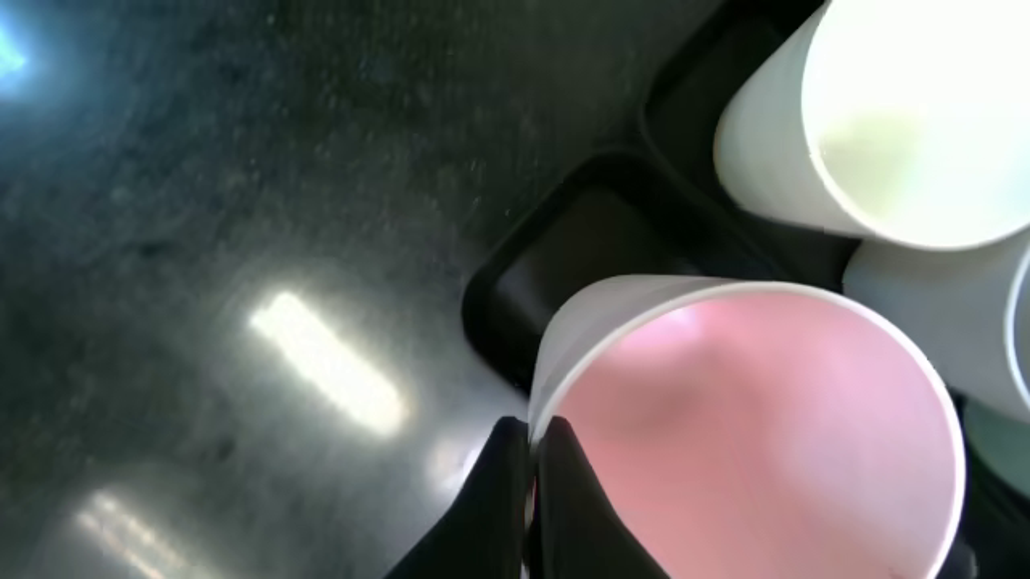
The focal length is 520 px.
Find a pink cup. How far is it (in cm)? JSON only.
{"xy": [757, 435], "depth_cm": 13.5}
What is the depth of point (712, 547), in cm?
12.1
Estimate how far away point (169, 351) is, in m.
0.213
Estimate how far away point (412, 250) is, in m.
0.216
